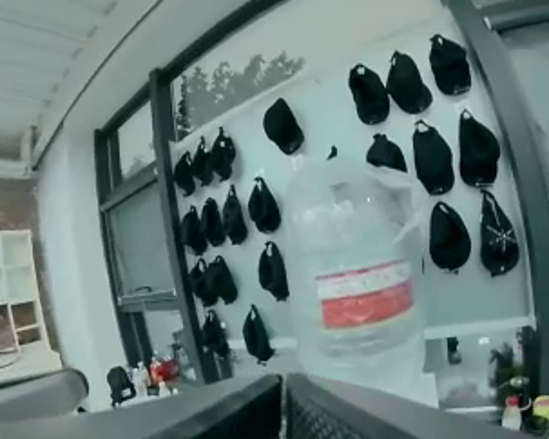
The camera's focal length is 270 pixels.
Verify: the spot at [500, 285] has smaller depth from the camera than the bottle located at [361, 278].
no
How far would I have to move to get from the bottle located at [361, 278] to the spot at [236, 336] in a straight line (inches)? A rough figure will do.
about 46 inches
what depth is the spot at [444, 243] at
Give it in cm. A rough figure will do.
about 85 centimetres
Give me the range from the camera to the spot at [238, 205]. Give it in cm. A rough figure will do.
about 137 centimetres
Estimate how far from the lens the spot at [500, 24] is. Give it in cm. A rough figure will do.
about 69 centimetres
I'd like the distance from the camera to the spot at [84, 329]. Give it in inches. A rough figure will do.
about 71 inches
